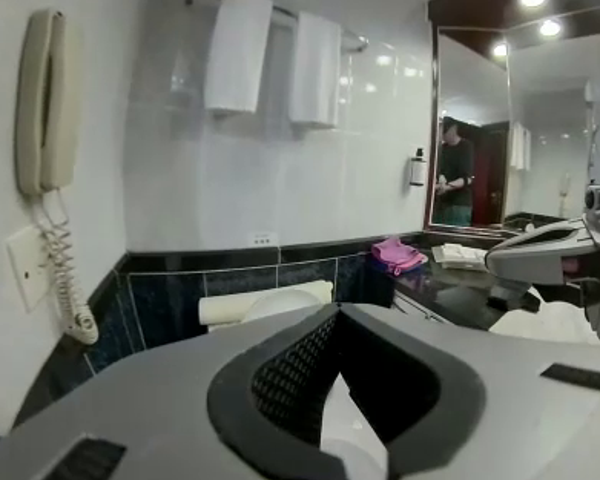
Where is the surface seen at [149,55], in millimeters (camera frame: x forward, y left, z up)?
(469, 444, 472)

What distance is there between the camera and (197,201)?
65.2cm

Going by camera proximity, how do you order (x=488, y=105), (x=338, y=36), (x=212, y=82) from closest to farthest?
1. (x=212, y=82)
2. (x=338, y=36)
3. (x=488, y=105)

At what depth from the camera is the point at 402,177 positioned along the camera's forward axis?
0.89 m

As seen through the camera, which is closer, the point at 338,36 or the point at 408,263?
the point at 338,36

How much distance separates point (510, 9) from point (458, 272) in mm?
1239

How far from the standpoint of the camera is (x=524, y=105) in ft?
2.13

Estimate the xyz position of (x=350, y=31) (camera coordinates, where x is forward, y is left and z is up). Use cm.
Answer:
(58.7, -15.4, 72.2)

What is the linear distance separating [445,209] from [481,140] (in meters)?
0.38

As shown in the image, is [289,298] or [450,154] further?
[450,154]

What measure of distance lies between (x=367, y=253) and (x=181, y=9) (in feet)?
3.51

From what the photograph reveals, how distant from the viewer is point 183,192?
0.63 meters

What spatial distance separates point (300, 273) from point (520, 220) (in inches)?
41.36

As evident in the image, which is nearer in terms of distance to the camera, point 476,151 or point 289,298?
point 289,298

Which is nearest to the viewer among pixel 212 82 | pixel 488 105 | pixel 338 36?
pixel 212 82

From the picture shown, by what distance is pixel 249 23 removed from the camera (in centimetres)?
45.5

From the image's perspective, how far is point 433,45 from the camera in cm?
74.8

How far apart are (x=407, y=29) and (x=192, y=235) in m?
1.19

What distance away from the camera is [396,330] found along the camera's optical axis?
0.09m

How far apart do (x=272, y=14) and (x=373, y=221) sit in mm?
833

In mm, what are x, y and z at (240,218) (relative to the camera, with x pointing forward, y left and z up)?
(711, 183, 62)

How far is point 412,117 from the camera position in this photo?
2.696 feet

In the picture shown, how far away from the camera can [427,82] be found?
0.80 m
